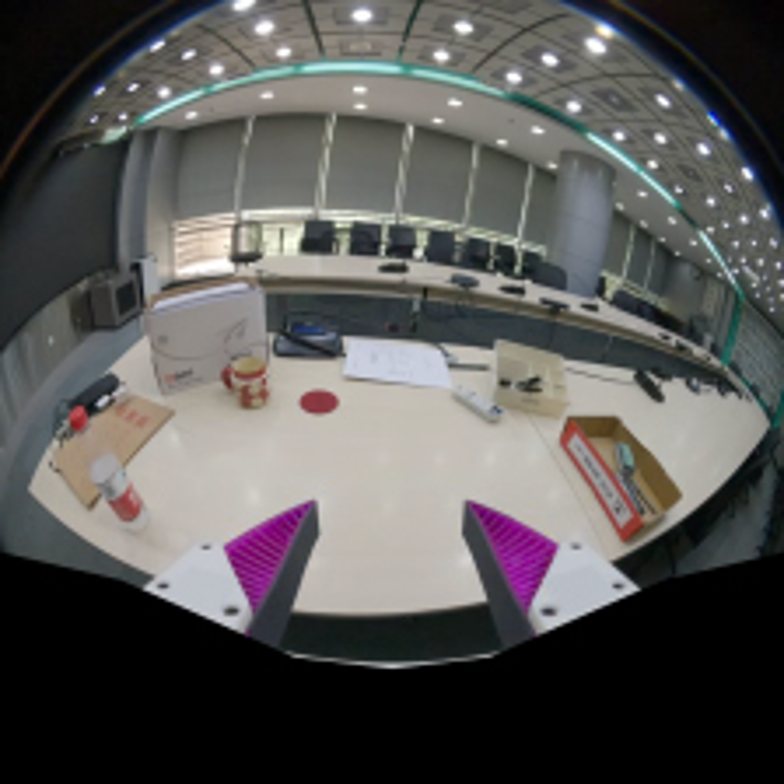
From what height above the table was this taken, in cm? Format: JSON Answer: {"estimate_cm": 41.5}
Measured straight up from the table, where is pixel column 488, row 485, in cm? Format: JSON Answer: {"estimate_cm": 0.0}
